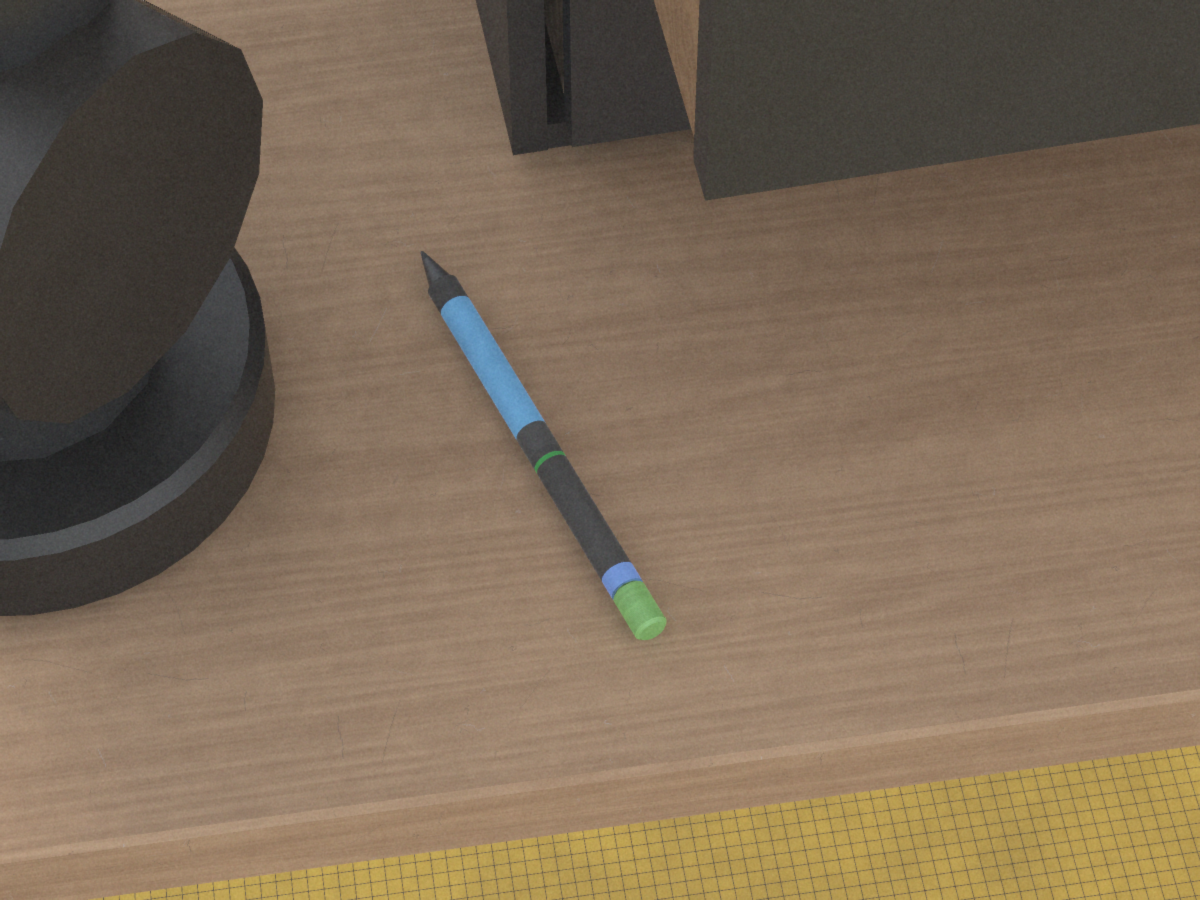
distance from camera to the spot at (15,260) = 0.629 meters.
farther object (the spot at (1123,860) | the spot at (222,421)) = The spot at (1123,860).
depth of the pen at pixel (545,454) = 0.764 meters.
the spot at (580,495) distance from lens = 0.756 meters.
